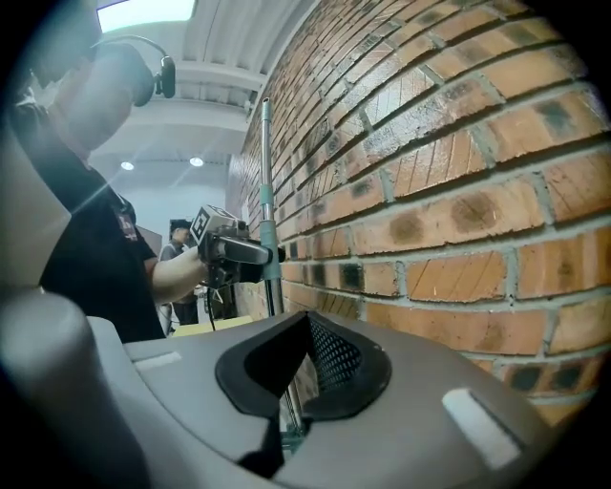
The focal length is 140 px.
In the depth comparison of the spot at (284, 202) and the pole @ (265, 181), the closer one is the pole @ (265, 181).
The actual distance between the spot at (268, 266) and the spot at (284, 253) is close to 4.7 cm.
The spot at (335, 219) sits 25.8 cm from the camera.
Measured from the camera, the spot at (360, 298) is 21.6 cm away.
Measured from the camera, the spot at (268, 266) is 21.5 cm away.
